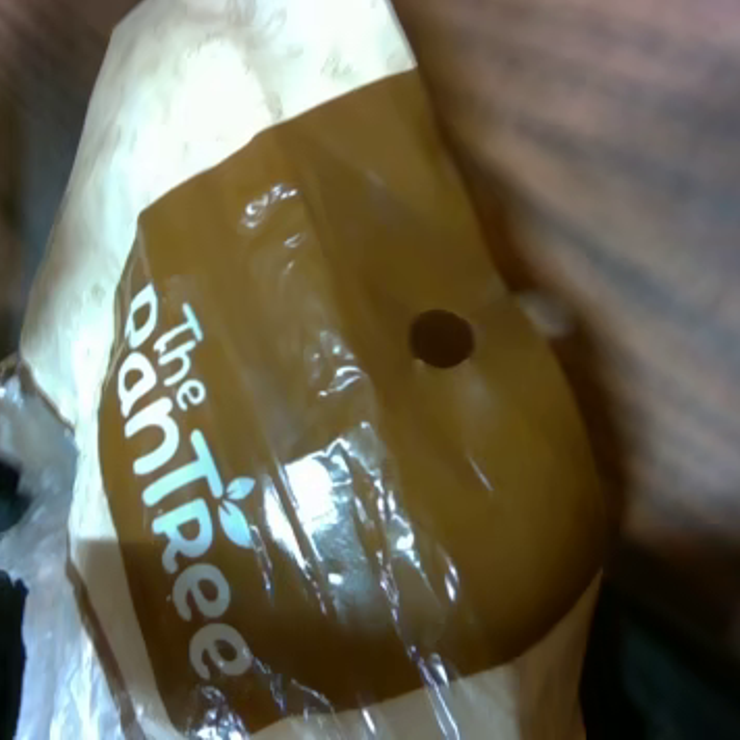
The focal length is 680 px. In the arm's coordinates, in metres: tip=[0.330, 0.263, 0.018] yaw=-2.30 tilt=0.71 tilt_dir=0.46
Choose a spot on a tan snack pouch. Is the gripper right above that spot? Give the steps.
Tan snack pouch: at (341, 514)
Spot straight below the gripper: (312, 610)
Error right in the picture ~ 0.010 m
Error up in the picture ~ 0.019 m
Picture right, in the arm's axes = (cos(yaw), sin(yaw)) = (cos(-2.30), sin(-2.30)) = (-0.666, -0.746)
Picture up, in the arm's axes = (-sin(yaw), cos(yaw)) = (0.746, -0.666)
Move = error right * picture right + error up * picture up = 0.010 * (-0.666, -0.746) + 0.019 * (0.746, -0.666) = (0.008, -0.020) m
Target = tip + move = (0.330, 0.263) + (0.008, -0.020) = (0.338, 0.243) m
Distance to move = sqrt(0.008**2 + (-0.020)**2) = 0.022 m
Lined up (within 0.02 m)? 0.022 >= 0.02, so no
